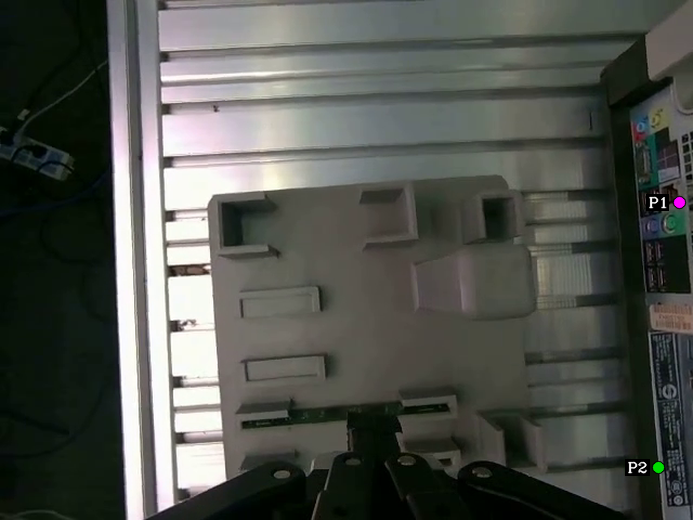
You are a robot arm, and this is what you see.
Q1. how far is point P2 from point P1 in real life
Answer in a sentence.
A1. A string stretched from point P1 to point P2 would measure 18.3 centimetres.

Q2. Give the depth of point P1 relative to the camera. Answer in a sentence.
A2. Looking through the camera, point P1 is about 26.6 centimetres away.

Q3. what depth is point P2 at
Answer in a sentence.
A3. The estimated depth of point P2 from the camera is 29.5 centimetres.

